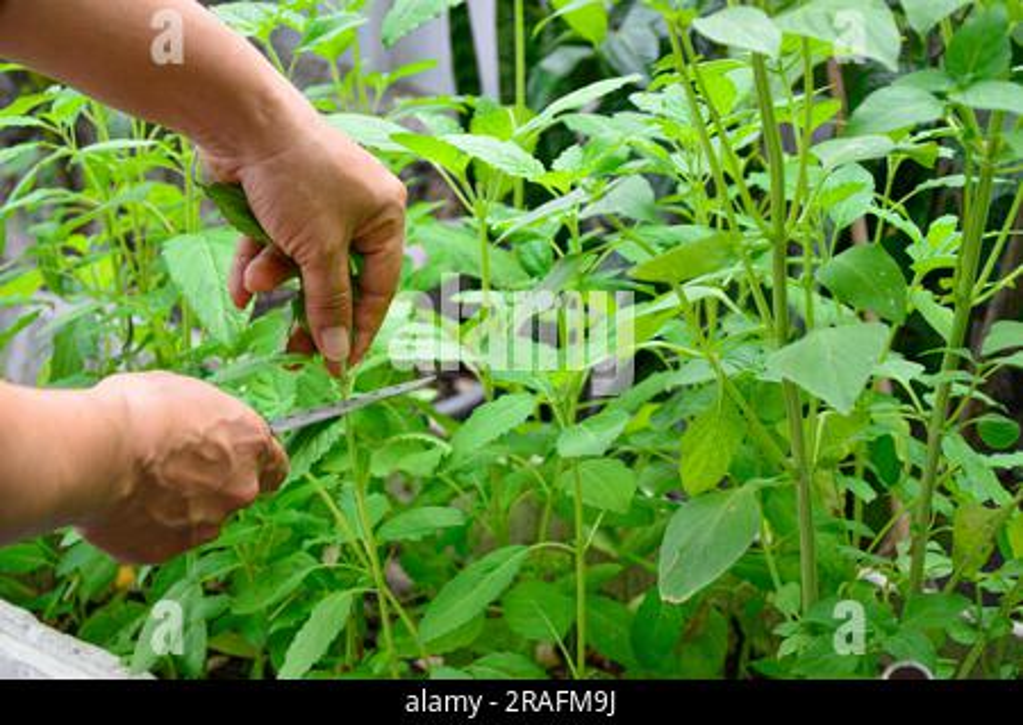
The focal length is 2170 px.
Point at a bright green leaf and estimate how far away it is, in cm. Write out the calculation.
Position in the image: (833, 362)
Edges: (774, 373), (883, 348)
Size in the image = sqrt((883 - 774)^2 + (373 - 348)^2) = 112 px
Real size: about 6.6 cm
Depth = focal length * real size / size in the image = 2170 * 6.6 / 112 = 127.9 cm
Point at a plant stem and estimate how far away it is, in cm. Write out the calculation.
Position in the image: (785, 326)
Edges: (762, 57), (808, 607)
Size in the image = sqrt((808 - 762)^2 + (607 - 57)^2) = 552 px
Real size: about 35.3 cm
Depth = focal length * real size / size in the image = 2170 * 35.3 / 552 = 138.8 cm
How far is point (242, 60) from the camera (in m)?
1.448
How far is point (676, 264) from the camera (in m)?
1.328
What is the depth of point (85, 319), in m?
1.849
